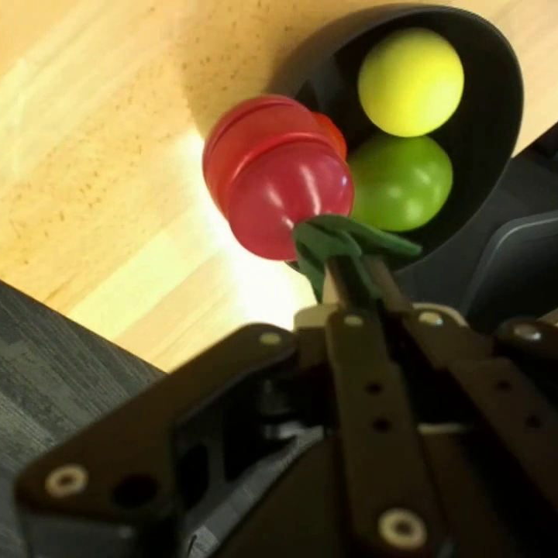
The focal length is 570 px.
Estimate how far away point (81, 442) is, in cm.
8.9
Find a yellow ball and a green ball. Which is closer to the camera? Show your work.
Yellow ball: at (410, 80), depth ≈ 31.3 cm
Green ball: at (400, 165), depth ≈ 34.6 cm
Comparison: 31.3 < 34.6
Closer to the camera: yellow ball
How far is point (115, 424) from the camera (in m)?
0.093
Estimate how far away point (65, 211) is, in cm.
33.8
